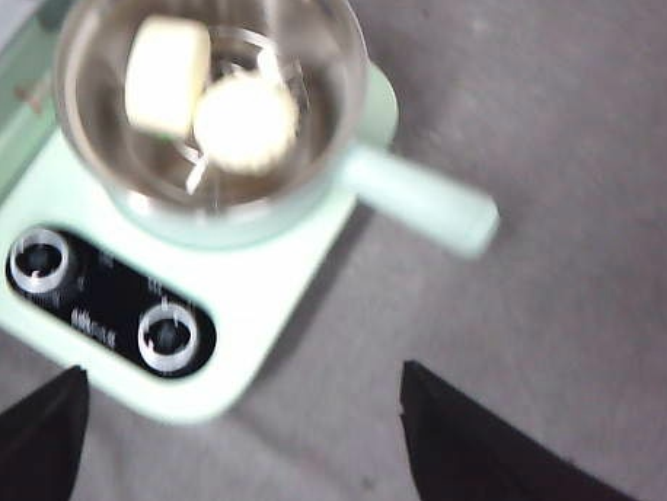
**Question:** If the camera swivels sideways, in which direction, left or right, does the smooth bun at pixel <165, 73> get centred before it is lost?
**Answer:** left

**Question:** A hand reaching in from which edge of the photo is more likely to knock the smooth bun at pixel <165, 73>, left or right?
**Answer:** left

